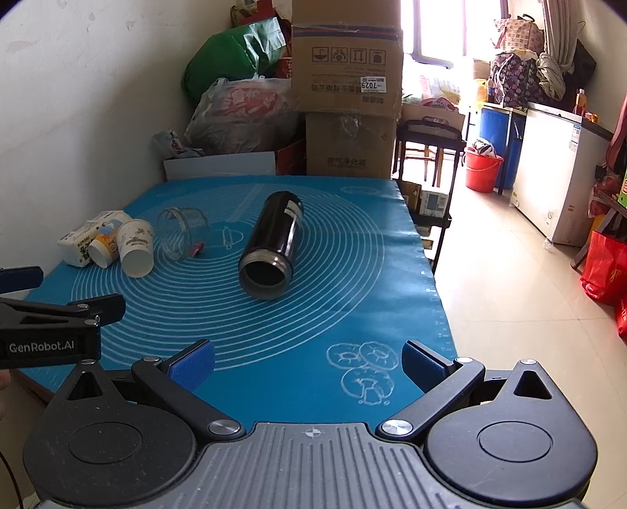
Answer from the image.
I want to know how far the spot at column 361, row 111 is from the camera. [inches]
23.3 in
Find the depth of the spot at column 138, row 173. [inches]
26.3 in
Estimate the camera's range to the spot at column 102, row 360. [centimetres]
25.8 cm
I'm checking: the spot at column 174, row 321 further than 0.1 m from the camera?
yes
